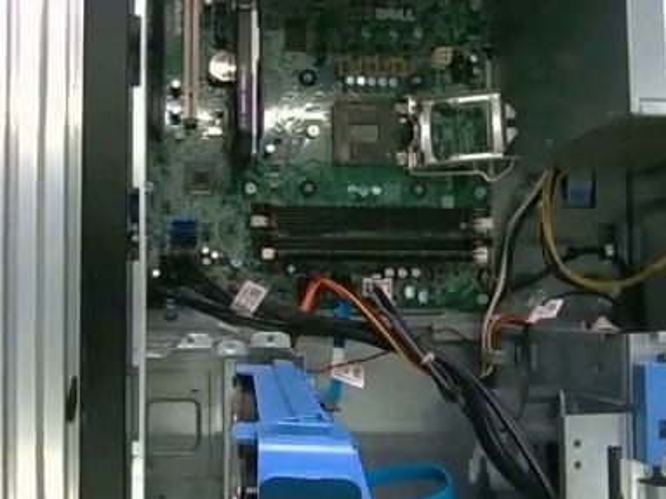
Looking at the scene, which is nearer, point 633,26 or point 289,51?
point 633,26

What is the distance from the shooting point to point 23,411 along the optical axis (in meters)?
0.42

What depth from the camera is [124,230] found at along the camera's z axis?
283 mm

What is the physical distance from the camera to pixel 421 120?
0.47 metres

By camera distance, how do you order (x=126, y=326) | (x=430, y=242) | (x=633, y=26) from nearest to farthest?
(x=126, y=326), (x=633, y=26), (x=430, y=242)

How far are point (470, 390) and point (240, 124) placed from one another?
198 mm

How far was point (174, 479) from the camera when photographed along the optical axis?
17.25 inches

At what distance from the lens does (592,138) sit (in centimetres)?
39.8

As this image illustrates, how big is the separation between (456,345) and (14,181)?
12.52 inches

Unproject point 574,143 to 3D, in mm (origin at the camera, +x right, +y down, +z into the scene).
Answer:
(135, -60, 411)

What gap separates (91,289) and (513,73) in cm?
32.1

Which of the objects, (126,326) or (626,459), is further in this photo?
(626,459)

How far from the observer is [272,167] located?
0.46m

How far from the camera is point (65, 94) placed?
45.1cm

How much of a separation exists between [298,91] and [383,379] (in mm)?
205

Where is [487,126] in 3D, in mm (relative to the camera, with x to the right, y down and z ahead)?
(102, -82, 480)

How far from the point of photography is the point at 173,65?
1.462ft

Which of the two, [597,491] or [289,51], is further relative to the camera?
[289,51]

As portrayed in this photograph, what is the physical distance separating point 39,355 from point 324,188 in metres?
0.22

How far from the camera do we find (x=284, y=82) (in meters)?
0.47

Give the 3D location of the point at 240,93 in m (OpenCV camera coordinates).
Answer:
(-0.052, -0.088, 0.388)

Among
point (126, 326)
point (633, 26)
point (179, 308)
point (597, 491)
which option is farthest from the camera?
point (179, 308)

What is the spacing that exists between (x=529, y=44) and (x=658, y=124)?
113 millimetres
